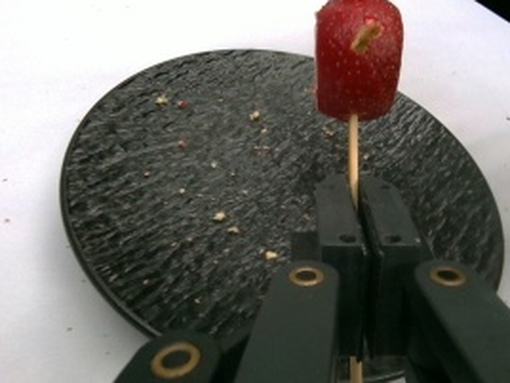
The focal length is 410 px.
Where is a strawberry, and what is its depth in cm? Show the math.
Location: (358, 21)
Edge pixels: (316, 58), (400, 58)
Size in the image = 400 - 316 = 84 px
Physical size ≈ 1.9 cm
Depth = focal length · physical size / size in the image = 410 · 1.9 / 84 = 9.3 cm
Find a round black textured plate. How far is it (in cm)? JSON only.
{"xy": [204, 147], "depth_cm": 21.3}
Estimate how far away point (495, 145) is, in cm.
29.8
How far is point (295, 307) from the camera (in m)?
0.06
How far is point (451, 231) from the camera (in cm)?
20.6
